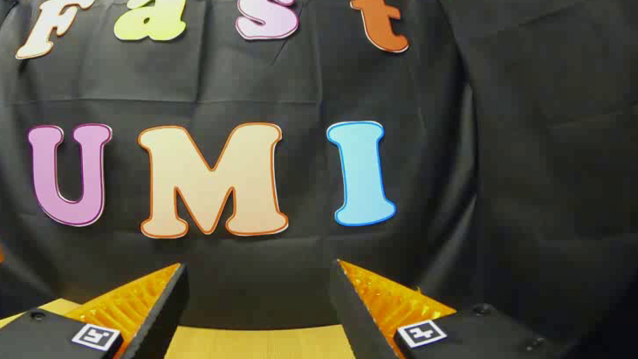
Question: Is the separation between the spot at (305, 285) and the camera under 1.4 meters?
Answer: Yes.

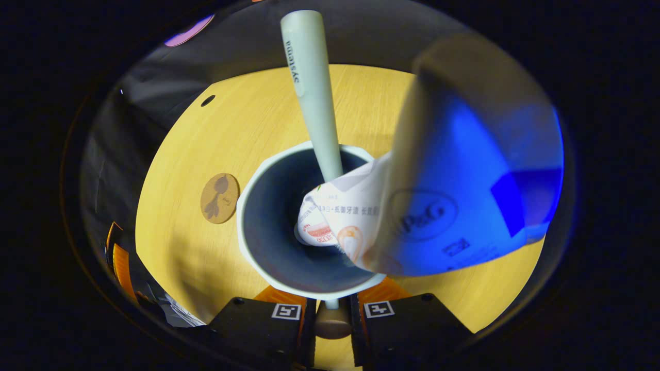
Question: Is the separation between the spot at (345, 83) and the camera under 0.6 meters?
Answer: Yes.

